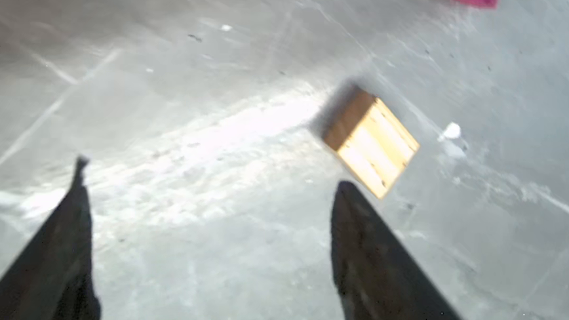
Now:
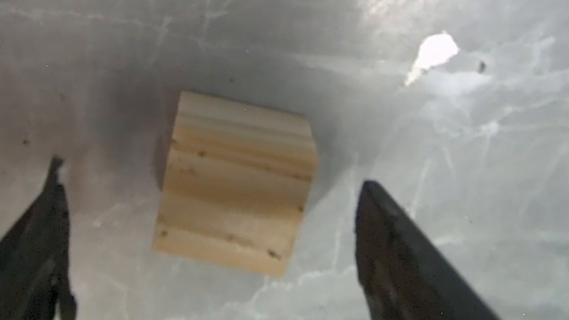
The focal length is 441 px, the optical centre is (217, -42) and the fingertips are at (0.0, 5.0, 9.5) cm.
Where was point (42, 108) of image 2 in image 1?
[301, 61]
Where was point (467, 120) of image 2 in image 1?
[451, 171]
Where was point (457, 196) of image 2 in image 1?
[433, 211]
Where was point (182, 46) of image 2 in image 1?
[371, 70]
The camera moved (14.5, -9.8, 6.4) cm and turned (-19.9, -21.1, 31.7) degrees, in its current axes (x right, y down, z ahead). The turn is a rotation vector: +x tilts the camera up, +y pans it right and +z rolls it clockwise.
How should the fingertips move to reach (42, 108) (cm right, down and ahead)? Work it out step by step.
Same point in image 1: (301, 61)
Lens distortion: small
Corrected for the turn = (301, 61) rotated by (19.9, 21.1, -31.7) degrees = (490, -204)
Shift in x = 490 - 42 = 448 px
Pixels from centre = 490 - 217 = 273 px
Depth = (focal length · move right - pixels from centre · move ahead) / shift = (441 · 14.5 - 273 · 6.4) / 448 = (6394.5 - 1747.2) / 448 = 4647.3 / 448 = 10.4 cm
Right of the camera ≈ -4.1 cm
Down from the camera ≈ 3.3 cm
Offset = (right, down, depth) - fingertips = (-4.1, 3.3, 10.4) - (0.0, 5.0, 9.5) = (-4.1, -1.7, 0.9) cm
Would closing now pinch that exact spot? no
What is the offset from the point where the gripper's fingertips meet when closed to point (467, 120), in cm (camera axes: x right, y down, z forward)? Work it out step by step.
Same point in image 1: (451, 171)
Lens distortion: small
Corrected for the turn = (451, 171) rotated by (19.9, 21.1, -31.7) degrees = (761, -195)
Shift in y = -195 - 120 = -315 px
Pixels from centre = -195 - (-42) = -153 px
Depth = (focal length · move down - pixels from centre · move ahead) / shift = (441 · (-9.8) - (-153) · 6.4) / (-315) = (-4321.8 - (-979.2)) / (-315) = -3342.6 / (-315) = 10.6 cm
Right of the camera ≈ 6.0 cm
Down from the camera ≈ 3.7 cm
Offset = (right, down, depth) - fingertips = (6.0, 3.7, 10.6) - (0.0, 5.0, 9.5) = (6.0, -1.3, 1.1) cm
Would closing now pinch that exact spot? no
